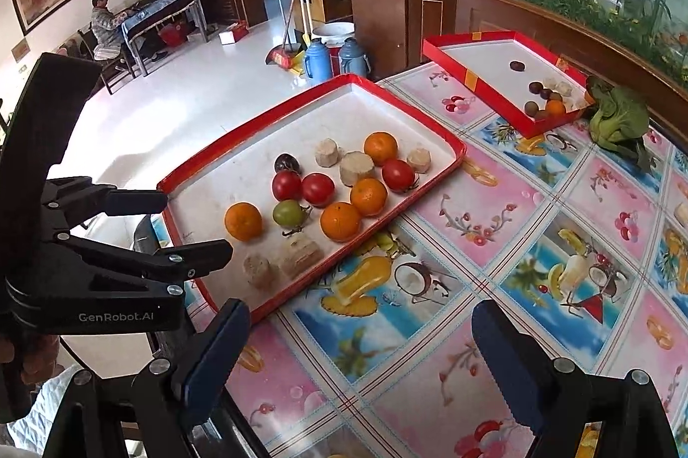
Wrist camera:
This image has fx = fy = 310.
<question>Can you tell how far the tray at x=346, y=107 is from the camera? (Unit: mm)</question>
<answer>It's 388 mm away.</answer>
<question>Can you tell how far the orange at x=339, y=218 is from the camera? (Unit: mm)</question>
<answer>It's 262 mm away.</answer>
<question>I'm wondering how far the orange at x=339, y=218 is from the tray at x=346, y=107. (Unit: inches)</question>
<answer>~7.6 in</answer>
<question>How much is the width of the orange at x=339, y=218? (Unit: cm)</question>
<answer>That'd be about 3.4 cm.</answer>
